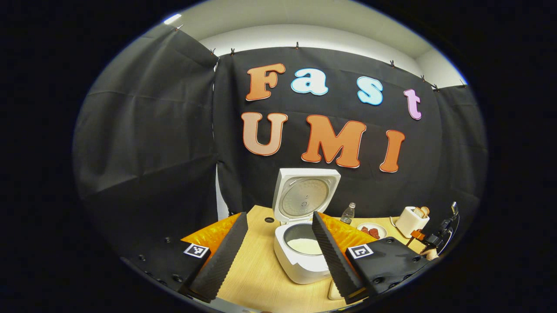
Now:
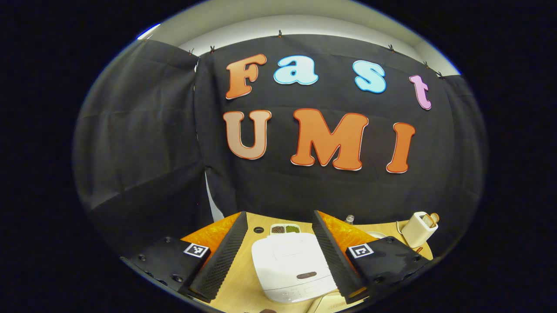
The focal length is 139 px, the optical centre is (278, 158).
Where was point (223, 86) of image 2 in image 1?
[243, 88]
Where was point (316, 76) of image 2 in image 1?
[326, 88]
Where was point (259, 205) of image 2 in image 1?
[267, 198]
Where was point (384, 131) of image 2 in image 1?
[378, 136]
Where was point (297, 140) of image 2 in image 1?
[308, 140]
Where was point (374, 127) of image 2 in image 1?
[371, 133]
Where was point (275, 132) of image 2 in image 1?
[289, 133]
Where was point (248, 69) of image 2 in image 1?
[268, 76]
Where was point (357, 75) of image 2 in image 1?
[359, 90]
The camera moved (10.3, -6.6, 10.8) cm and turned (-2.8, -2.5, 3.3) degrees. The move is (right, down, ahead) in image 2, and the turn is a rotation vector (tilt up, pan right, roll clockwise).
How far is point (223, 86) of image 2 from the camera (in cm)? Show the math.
Same point in image 1: (243, 88)
Lens distortion: too large to triangulate
Depth by eye ≈ 69.7 cm
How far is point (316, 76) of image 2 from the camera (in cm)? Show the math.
Same point in image 1: (326, 88)
Lens distortion: too large to triangulate
Depth by eye ≈ 55.0 cm
